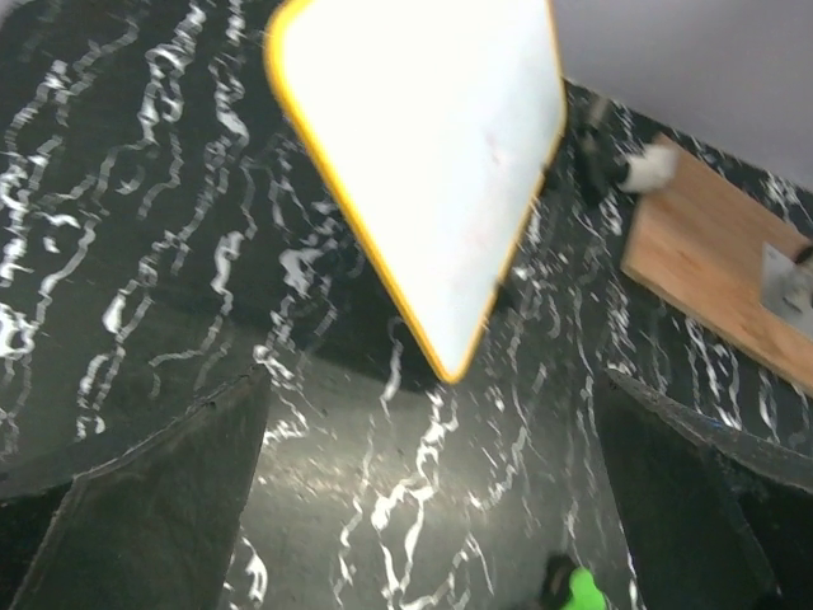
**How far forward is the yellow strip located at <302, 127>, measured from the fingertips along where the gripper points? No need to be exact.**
Roughly 14 centimeters ahead of the tips.

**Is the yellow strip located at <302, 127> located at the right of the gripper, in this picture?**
no

